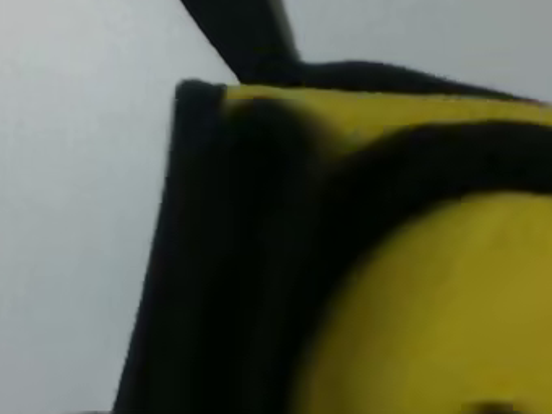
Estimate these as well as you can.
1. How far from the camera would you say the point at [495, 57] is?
Close to 20.7cm.
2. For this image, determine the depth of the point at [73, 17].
It's 22.9cm away.
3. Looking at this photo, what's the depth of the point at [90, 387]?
The point at [90, 387] sits about 23.0cm away.
